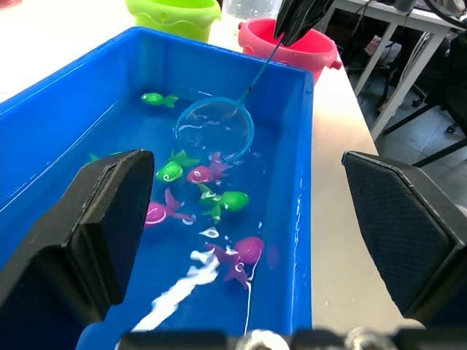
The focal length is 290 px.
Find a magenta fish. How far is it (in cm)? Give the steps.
Pixel: (249, 248)
Opposite edges: (206, 244), (253, 264)
Apparent span = √((253 - 206)² + (264 - 244)²) = 51 px
True span ≈ 3.4 cm
Depth = focal length × true span / apparent span = 290 × 3.4 / 51 = 19.3 cm
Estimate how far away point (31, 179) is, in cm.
19.5
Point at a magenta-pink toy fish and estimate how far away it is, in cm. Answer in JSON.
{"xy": [157, 211], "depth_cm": 20.4}
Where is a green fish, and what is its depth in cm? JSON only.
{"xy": [172, 170], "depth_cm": 22.4}
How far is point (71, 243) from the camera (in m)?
0.054
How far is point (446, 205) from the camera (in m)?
0.062
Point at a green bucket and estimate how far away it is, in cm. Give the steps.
Pixel: (188, 18)
Opposite edges: (136, 21), (213, 21)
Apparent span = 213 - 136 = 77 px
True span ≈ 9.0 cm
Depth = focal length × true span / apparent span = 290 × 9.0 / 77 = 33.9 cm
